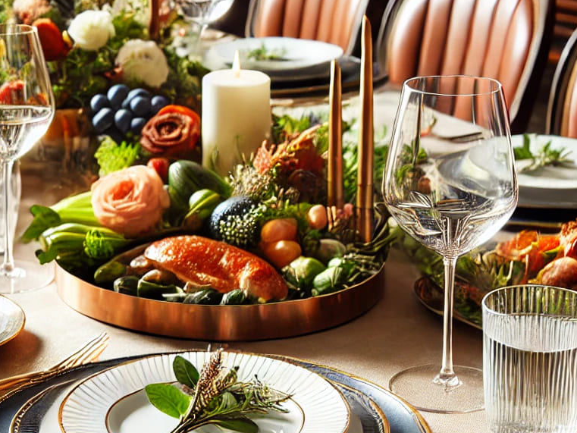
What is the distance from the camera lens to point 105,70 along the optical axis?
167cm

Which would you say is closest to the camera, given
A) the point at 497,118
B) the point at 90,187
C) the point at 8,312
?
the point at 497,118

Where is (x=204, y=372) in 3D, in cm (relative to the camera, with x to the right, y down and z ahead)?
(-7, 12, 94)

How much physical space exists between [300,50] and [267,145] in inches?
40.7

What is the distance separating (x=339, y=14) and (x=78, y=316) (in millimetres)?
1799

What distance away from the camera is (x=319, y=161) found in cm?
135

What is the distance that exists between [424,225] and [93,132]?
780 millimetres

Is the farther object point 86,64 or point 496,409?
point 86,64

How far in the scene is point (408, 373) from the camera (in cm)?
108

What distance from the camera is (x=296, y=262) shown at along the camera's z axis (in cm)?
120

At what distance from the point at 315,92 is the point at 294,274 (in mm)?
1054

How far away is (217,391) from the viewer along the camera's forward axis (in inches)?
36.2

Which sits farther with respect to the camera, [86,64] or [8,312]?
[86,64]

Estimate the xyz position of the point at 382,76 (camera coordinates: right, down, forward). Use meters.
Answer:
(0.17, -0.25, 2.19)

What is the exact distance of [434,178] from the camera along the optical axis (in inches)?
38.3

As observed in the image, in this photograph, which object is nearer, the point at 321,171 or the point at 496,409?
the point at 496,409

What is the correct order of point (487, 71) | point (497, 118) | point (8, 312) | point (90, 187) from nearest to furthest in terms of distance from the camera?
point (497, 118)
point (8, 312)
point (90, 187)
point (487, 71)

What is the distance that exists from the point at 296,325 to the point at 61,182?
627 mm

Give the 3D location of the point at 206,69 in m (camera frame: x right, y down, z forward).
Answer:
(-0.12, -0.21, 1.78)

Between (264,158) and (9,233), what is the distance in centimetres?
28

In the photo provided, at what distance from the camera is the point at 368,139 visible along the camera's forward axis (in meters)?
1.24

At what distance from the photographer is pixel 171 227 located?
1.27 meters

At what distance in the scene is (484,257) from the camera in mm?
1192
